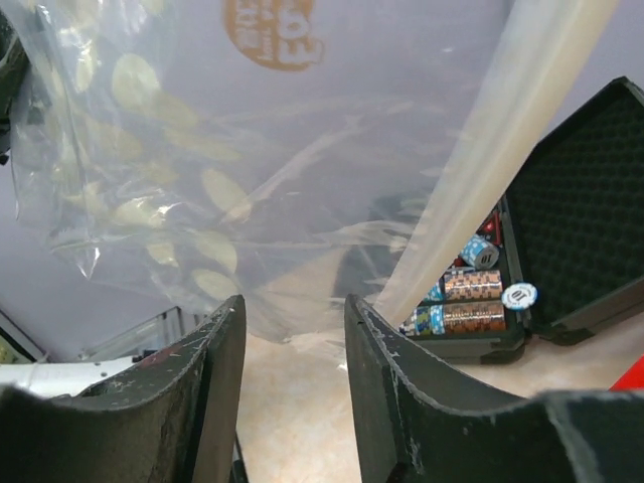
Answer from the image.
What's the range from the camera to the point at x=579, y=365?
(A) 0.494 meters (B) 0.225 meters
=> (A)
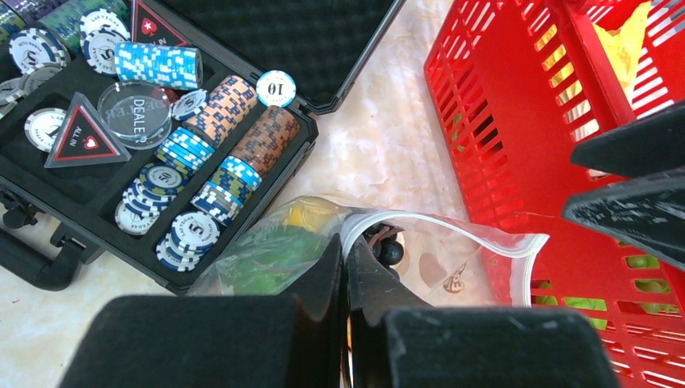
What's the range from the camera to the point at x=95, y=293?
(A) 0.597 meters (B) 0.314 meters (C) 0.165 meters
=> (B)
